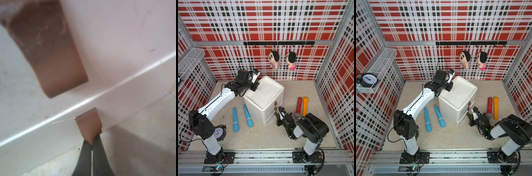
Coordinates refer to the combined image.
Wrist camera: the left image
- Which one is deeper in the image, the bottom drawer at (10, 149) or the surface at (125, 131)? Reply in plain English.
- The surface at (125, 131) lies farther out.
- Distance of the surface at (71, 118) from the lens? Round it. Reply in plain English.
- Roughly 3 inches.
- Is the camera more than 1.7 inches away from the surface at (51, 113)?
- yes
